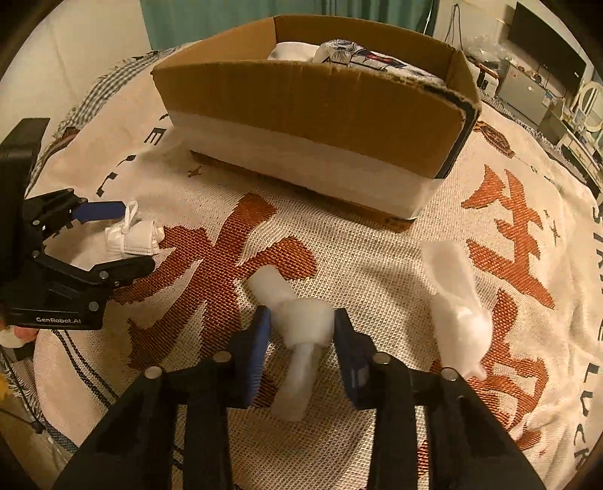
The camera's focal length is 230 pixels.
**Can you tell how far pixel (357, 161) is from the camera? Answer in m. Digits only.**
0.118

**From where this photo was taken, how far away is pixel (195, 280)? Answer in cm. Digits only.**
14.7

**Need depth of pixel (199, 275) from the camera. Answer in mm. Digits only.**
149

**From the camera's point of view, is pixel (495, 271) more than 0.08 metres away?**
Yes.

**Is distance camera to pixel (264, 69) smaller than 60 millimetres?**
No.

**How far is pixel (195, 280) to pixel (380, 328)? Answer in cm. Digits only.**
12.3

